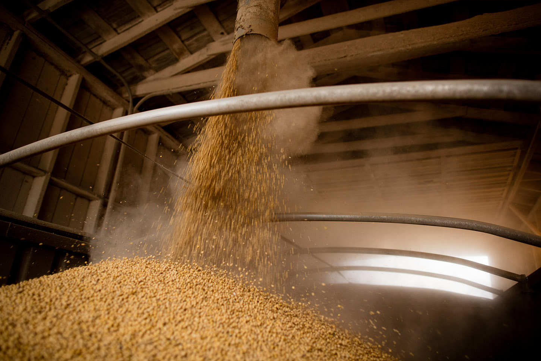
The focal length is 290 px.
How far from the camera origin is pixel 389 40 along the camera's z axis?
94.1 inches

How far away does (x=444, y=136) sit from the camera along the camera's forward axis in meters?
3.81

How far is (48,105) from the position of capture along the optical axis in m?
2.80

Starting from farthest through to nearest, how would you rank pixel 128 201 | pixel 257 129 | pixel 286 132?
1. pixel 128 201
2. pixel 286 132
3. pixel 257 129

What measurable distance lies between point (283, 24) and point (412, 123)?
2.15m

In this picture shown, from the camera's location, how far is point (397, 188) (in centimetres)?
512

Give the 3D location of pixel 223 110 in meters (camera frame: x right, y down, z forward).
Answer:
(-0.14, -0.21, 0.85)

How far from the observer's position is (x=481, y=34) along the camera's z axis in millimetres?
2145

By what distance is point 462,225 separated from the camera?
1.59 meters

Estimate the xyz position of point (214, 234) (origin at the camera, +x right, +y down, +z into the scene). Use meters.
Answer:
(-0.32, 0.31, 1.65)

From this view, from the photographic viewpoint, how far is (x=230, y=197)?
1685 mm

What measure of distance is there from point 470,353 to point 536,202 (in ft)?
18.8

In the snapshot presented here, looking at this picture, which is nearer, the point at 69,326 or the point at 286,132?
the point at 69,326

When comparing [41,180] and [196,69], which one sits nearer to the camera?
[41,180]

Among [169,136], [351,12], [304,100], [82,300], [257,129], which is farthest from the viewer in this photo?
[169,136]

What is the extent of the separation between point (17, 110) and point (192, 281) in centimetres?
254

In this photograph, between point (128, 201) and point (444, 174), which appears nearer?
point (128, 201)

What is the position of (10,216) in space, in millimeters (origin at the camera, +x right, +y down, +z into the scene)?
(-1140, 157, 1257)

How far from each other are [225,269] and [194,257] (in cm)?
17

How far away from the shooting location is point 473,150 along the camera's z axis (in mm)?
3962

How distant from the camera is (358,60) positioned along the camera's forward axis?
2481 millimetres

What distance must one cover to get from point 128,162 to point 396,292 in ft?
10.6

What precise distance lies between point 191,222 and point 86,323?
0.79 meters
